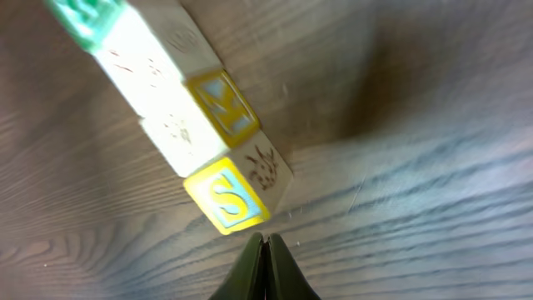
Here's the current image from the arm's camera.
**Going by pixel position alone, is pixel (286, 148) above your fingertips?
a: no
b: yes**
b

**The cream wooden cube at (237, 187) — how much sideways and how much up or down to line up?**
left 1.0 cm, up 1.5 cm

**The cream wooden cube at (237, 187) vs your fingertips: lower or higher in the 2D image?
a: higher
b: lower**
a

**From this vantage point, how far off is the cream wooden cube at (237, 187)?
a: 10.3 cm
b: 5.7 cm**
a

